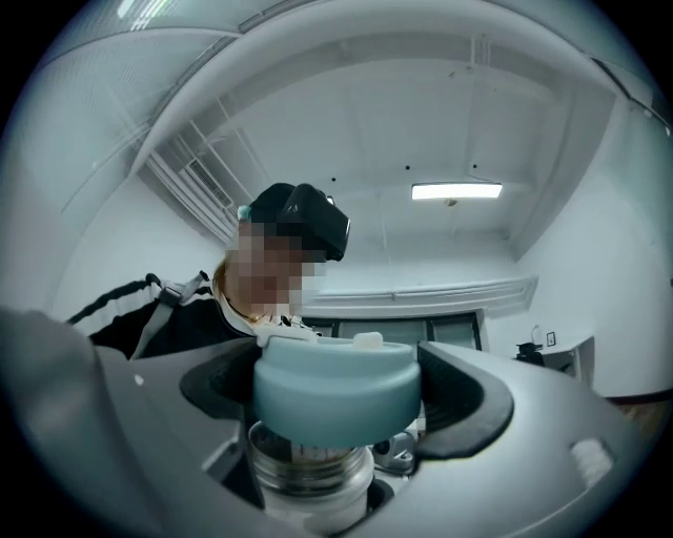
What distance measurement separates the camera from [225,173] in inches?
78.33

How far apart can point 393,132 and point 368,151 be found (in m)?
0.394

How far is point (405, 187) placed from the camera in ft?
6.876

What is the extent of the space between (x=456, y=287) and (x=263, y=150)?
326.8 centimetres

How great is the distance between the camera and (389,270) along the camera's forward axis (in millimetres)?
2709

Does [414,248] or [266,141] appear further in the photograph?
[414,248]

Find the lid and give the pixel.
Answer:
[333, 394]

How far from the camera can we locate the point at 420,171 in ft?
6.204

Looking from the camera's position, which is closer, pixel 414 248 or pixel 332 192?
pixel 332 192

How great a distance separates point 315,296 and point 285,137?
93.46 inches

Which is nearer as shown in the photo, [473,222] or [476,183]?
[476,183]

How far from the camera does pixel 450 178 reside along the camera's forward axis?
6.103 feet

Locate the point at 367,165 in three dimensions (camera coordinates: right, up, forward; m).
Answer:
(0.378, 1.380, 1.943)

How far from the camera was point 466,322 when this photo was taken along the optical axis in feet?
7.391

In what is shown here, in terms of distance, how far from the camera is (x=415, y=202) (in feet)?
7.559

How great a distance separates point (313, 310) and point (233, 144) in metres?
2.897

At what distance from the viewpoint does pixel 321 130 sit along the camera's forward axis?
157.8 centimetres

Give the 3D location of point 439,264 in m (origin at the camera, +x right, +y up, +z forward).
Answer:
(1.722, 0.036, 2.501)
